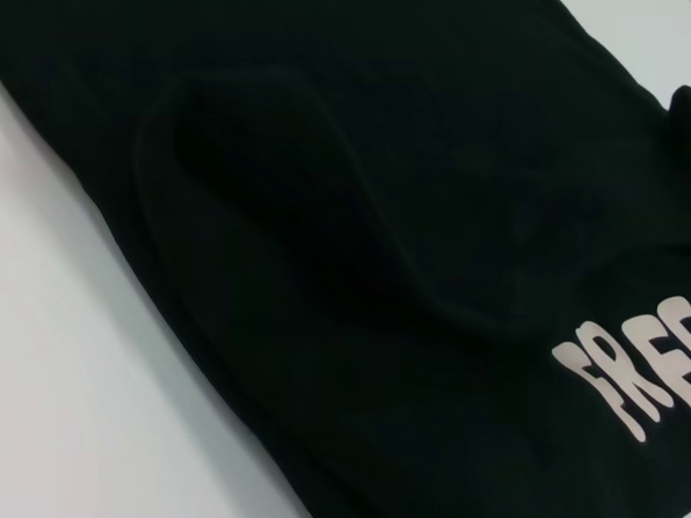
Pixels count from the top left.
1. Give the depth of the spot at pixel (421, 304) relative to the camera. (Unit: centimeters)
The camera is separated from the spot at pixel (421, 304) by 27.1 centimeters.
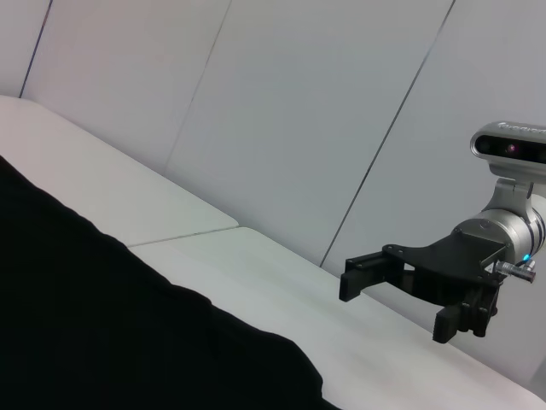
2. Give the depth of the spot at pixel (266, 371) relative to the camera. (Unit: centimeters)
The camera is separated from the spot at pixel (266, 371) by 51.0 centimeters.
